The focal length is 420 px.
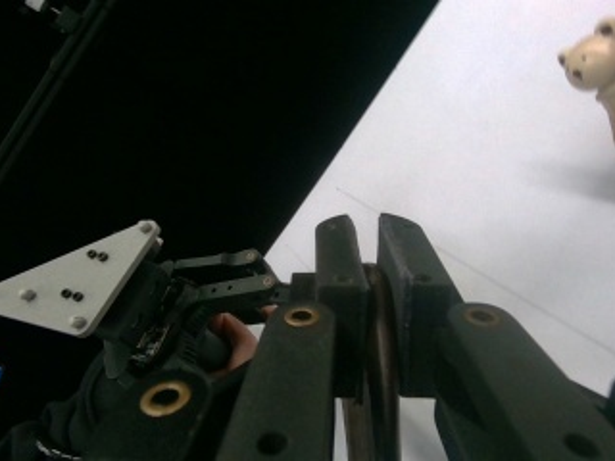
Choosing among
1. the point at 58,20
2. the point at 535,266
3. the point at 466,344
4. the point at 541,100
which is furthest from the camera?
the point at 58,20

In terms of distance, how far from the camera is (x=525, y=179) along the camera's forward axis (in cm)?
30.5

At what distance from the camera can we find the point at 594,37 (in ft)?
0.610

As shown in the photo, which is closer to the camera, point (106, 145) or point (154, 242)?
point (154, 242)

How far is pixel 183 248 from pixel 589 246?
103.3 cm

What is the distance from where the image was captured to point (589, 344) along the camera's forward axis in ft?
0.727

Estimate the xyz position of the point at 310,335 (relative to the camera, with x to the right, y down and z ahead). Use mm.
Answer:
(1, 17, 68)

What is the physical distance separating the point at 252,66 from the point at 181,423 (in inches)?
43.94

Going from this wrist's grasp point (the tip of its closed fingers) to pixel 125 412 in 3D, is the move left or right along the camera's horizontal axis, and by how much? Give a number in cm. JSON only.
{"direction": "left", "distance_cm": 3.7}

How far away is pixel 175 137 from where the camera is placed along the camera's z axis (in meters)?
1.049

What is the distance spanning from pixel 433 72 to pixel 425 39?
7.5 cm

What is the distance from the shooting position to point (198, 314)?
0.778 feet

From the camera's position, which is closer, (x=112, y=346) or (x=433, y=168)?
(x=112, y=346)

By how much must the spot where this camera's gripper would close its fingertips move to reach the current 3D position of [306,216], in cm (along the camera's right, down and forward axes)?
(-1.4, -2.7, 42.9)

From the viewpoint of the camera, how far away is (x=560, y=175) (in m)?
0.284

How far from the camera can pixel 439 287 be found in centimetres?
7.7

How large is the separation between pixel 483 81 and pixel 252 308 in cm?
31.5

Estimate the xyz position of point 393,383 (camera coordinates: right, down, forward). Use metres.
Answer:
(0.017, 0.030, 0.081)

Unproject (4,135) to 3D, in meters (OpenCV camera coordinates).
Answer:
(-0.655, -0.206, 0.926)

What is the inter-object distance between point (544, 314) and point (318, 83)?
1015 millimetres

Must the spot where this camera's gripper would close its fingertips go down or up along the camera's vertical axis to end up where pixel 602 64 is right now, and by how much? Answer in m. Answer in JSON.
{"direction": "up", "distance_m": 0.085}

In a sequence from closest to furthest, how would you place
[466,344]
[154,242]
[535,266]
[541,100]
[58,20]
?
[466,344] < [154,242] < [535,266] < [541,100] < [58,20]

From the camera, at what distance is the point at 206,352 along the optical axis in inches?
9.86

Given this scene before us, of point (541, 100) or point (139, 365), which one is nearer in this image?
point (139, 365)

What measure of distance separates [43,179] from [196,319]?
91.8cm

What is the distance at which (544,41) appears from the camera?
356 mm

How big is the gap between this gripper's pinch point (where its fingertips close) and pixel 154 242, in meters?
0.141
